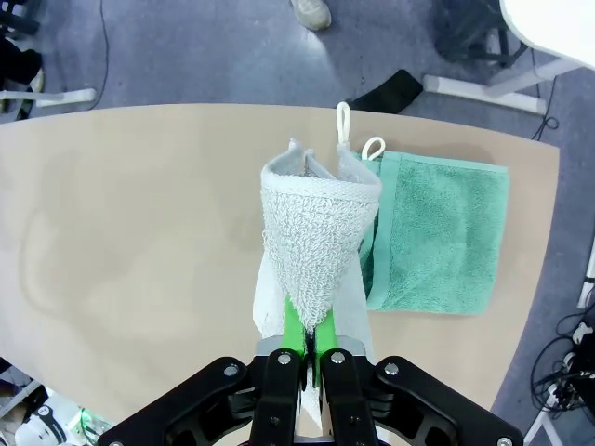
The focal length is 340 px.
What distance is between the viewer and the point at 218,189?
1.296ft

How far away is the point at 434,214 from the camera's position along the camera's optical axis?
1.103 ft

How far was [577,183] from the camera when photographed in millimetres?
1064

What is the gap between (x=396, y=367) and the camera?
3.87 inches

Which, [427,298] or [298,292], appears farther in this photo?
[427,298]

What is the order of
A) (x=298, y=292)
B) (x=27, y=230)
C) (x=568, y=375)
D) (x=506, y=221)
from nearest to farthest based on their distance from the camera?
(x=298, y=292) < (x=506, y=221) < (x=27, y=230) < (x=568, y=375)

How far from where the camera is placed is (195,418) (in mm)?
84

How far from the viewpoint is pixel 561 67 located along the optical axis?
533mm

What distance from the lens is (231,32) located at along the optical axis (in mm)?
1179

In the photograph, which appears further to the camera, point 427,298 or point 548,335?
point 548,335

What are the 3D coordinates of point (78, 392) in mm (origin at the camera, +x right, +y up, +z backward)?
(-474, -350, -554)

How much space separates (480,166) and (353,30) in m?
1.04

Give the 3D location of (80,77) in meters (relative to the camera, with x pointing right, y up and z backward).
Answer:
(-1.114, 0.776, -1.336)

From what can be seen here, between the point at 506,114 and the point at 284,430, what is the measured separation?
1.37 metres

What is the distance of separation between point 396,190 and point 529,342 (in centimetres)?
144.5

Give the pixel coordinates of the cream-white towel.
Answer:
(319, 237)

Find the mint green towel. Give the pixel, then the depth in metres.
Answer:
[437, 231], 0.339 metres

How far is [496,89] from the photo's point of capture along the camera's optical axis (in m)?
0.95

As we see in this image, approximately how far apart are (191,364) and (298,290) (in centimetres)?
41.5
